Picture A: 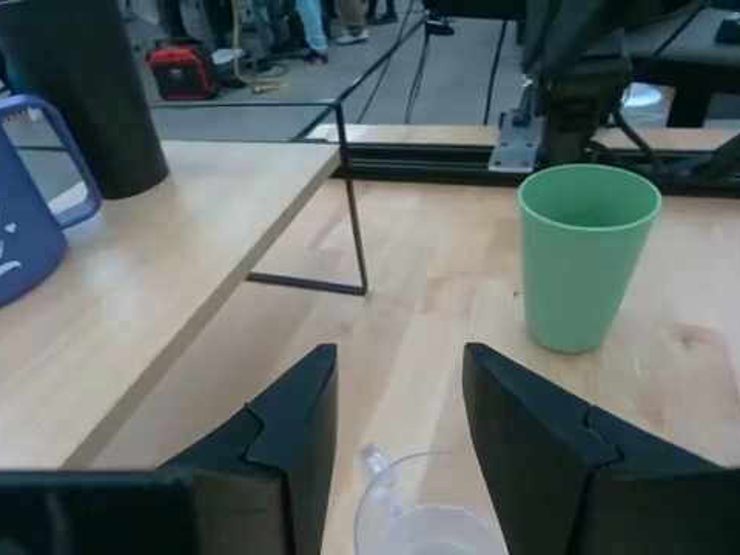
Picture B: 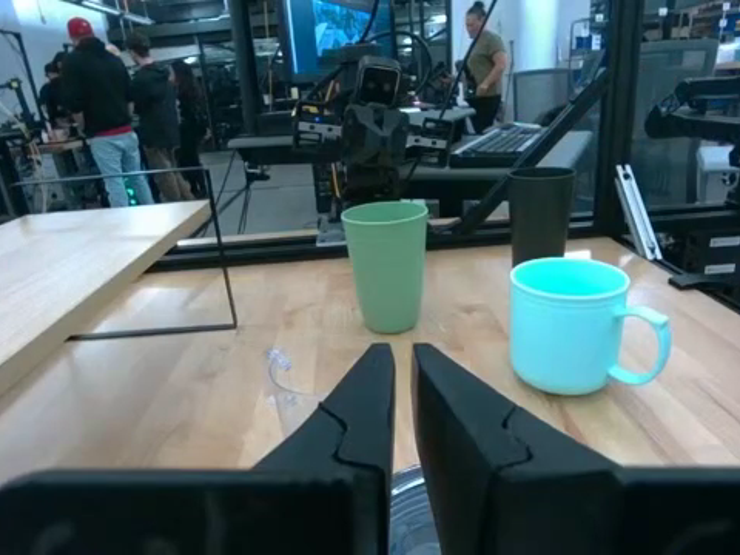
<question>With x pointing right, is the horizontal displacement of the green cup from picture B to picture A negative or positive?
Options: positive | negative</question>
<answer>positive</answer>
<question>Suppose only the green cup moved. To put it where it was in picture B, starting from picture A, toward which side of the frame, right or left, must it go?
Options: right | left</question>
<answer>left</answer>
